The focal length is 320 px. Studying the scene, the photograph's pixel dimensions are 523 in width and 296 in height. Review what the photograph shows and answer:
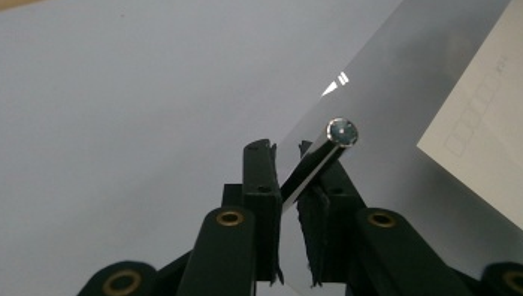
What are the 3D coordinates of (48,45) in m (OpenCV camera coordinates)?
(-0.180, -0.087, 0.266)

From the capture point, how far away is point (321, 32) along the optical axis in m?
0.314

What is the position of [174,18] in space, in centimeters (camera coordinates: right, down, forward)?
(-8.3, -12.2, 30.3)

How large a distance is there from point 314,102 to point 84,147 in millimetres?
172

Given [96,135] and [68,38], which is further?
[68,38]

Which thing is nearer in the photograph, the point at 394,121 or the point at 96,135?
the point at 96,135

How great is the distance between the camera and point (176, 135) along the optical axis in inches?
8.97

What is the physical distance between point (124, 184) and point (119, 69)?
0.107 metres

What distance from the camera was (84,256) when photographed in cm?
17.6

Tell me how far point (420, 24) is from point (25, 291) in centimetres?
39.4

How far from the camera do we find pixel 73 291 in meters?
0.165

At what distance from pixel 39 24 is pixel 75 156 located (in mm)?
153

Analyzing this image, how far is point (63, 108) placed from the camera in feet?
0.757

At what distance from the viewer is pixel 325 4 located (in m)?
0.342

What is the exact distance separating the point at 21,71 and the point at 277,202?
0.872ft

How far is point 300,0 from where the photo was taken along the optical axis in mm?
342

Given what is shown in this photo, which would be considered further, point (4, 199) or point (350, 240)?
point (4, 199)

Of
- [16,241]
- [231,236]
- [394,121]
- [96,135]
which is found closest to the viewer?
[231,236]

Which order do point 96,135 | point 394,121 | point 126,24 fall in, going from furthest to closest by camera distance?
point 126,24, point 394,121, point 96,135

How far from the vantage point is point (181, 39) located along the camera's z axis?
11.27 inches

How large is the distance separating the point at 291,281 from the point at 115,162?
0.135 m

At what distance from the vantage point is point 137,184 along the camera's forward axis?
8.01 inches

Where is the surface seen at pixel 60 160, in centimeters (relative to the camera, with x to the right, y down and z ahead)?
(-13.2, 0.8, 20.7)
